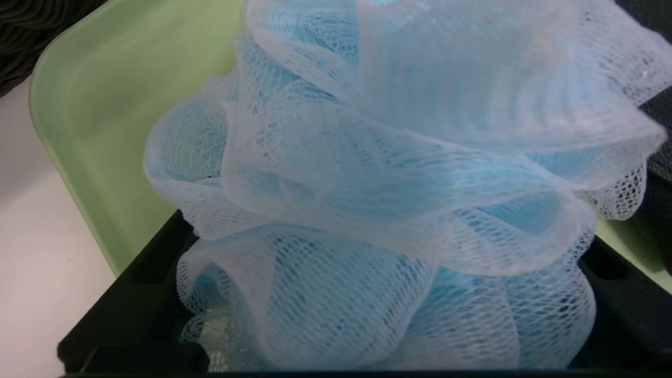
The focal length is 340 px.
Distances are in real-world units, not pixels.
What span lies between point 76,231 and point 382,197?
0.574ft

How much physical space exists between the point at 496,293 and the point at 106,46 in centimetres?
19.4

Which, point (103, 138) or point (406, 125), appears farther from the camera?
point (103, 138)

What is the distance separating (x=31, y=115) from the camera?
0.511ft

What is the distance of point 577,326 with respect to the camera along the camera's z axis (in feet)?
0.22

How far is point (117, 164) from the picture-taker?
16.5 centimetres

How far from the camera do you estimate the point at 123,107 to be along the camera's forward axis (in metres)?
0.16

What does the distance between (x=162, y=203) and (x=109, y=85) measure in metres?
0.06

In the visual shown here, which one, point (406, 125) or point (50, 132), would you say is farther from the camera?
point (50, 132)

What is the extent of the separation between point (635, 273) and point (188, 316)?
0.10m

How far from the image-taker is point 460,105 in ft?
0.23

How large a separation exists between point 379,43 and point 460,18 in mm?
17

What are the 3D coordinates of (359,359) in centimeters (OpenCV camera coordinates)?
(0.5, 3.2, 6.4)

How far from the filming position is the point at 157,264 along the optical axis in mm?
79

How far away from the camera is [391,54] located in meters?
0.07

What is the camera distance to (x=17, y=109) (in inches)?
6.80

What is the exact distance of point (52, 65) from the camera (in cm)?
15.7

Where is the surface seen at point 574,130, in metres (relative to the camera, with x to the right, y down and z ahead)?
(0.051, -0.013, 0.072)

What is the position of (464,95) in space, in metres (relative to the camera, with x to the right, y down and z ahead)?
(0.027, -0.020, 0.071)

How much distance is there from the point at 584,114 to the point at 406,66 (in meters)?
0.04

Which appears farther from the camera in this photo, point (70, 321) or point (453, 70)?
point (70, 321)
